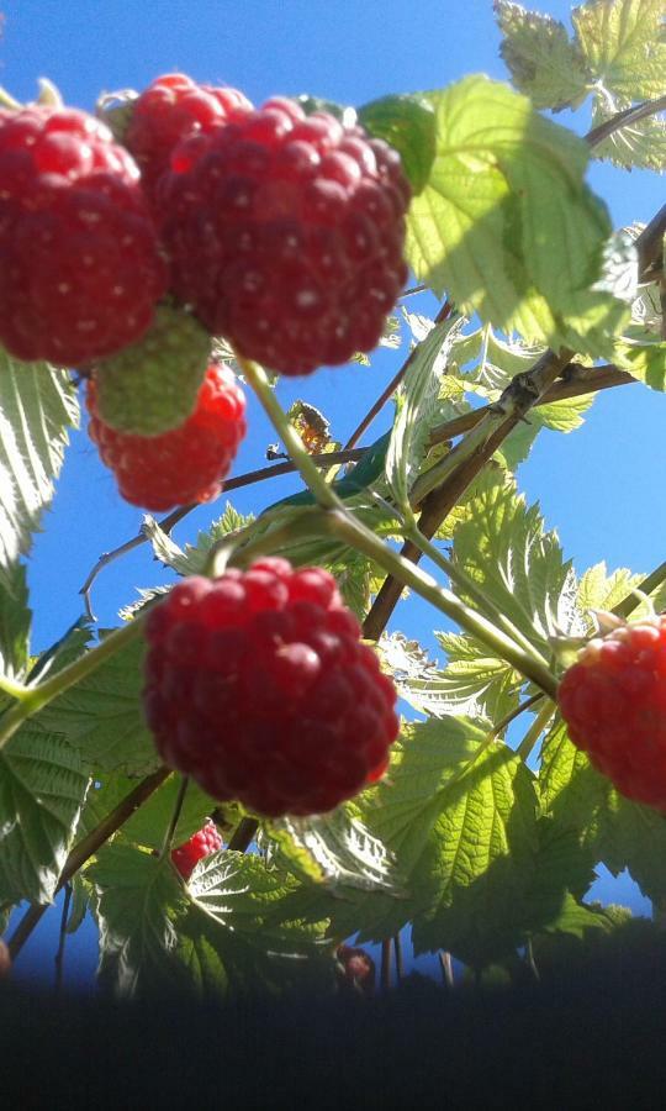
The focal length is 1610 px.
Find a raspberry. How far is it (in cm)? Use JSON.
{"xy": [286, 235], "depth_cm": 13.0}
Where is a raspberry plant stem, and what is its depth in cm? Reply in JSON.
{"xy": [387, 554], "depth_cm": 15.2}
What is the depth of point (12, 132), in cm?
13.2
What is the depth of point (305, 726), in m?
0.133
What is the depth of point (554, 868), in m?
0.198
